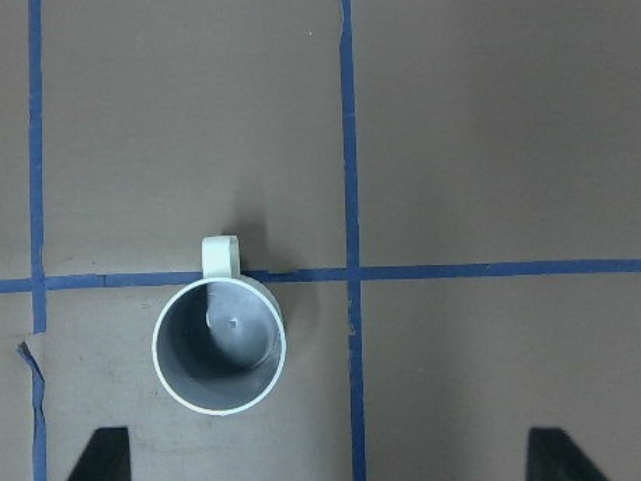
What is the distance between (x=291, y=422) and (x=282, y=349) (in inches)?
4.36

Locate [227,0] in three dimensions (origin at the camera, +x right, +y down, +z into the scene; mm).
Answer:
(-71, -186, 492)

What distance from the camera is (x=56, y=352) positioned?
488 mm

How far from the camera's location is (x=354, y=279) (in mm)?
500

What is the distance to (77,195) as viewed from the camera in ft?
1.599

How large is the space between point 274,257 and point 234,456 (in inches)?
6.03

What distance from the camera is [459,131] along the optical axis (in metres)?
0.504

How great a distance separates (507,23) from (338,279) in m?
0.236

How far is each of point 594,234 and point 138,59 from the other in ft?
1.225

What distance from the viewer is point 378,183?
0.500m

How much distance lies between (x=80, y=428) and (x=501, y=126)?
0.394 m

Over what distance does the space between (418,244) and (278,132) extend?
137 millimetres

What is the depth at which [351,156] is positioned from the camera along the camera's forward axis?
0.499 metres

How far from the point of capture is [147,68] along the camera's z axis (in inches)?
19.26

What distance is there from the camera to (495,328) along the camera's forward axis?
0.506m

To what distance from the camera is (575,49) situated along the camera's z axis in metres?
0.508

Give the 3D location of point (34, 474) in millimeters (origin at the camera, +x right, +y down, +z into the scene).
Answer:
(-217, 178, 488)

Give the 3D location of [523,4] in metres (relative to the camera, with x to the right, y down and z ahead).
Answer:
(0.156, -0.182, 0.505)
